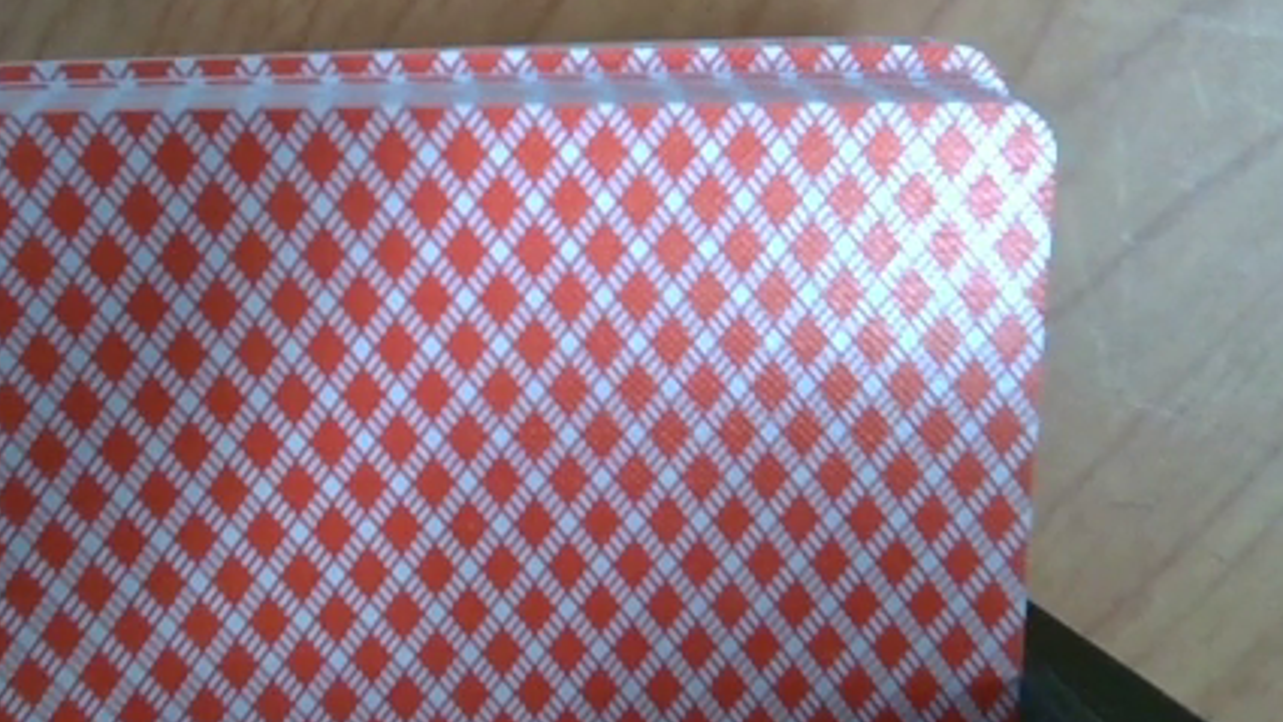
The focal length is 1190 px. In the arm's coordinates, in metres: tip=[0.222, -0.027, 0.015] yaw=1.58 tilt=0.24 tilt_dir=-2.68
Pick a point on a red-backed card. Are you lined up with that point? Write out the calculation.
Red-backed card: at (490, 454)
Where the gripper would land: (516, 606)
Offset right in the image ~ 0.001 m
Offset up in the image ~ 0.025 m
Image right, in the arm's axes = (cos(yaw), sin(yaw)) = (cos(1.58), sin(1.58)) = (-0.009, 1.000)
Image up, in the arm's axes = (-sin(yaw), cos(yaw)) = (-1.000, -0.009)
Move = offset right * image right + offset up * image up = 0.001 * (-0.009, 1.000) + 0.025 * (-1.000, -0.009) = (-0.025, 0.001) m
Goal = tip + move = (0.222, -0.027) + (-0.025, 0.001) = (0.197, -0.026) m
Distance to move = sqrt((-0.025)**2 + 0.001**2) = 0.025 m
Lined up (within 0.02 m)? 0.025 >= 0.02, so no
